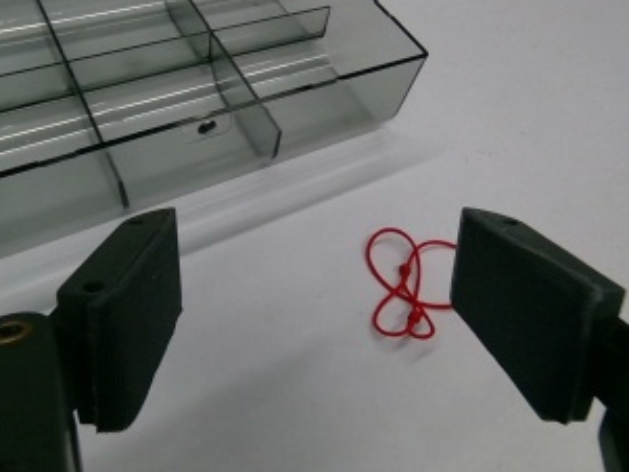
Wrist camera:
The spot at (446, 86) and the box near (105, 111): which is further from the camera?
Answer:
The spot at (446, 86)
Could you work out the distance between the box near (105, 111) and the spot at (28, 289)?
Answer:
Approximately 79mm
Tell me the distance from the viewpoint to the spot at (389, 218).
Answer:
Approximately 186mm
Give the depth of the spot at (533, 74) relative to the camera.
Answer:
Approximately 254mm
